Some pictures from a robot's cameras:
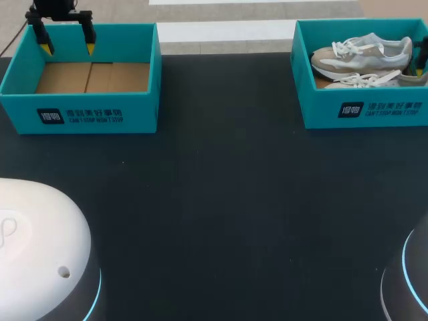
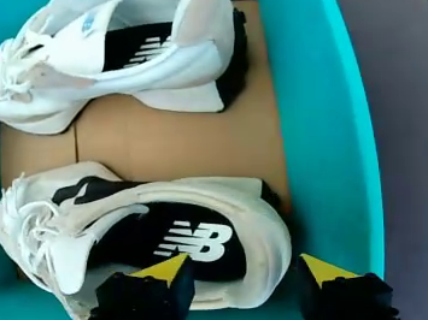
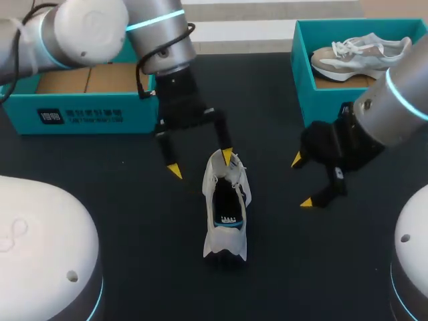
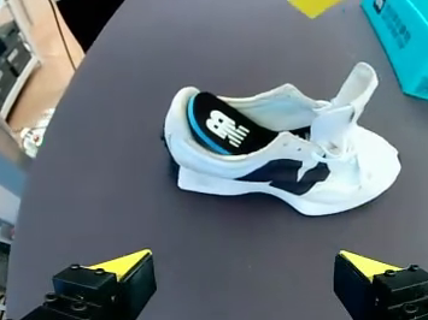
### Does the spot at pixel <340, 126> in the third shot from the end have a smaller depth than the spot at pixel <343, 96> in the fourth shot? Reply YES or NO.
YES

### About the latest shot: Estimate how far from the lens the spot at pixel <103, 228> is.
about 29.5 cm

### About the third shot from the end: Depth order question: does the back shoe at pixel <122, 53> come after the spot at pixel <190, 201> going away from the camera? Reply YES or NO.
YES

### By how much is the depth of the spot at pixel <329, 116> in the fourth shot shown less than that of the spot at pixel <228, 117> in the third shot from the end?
5.8 cm

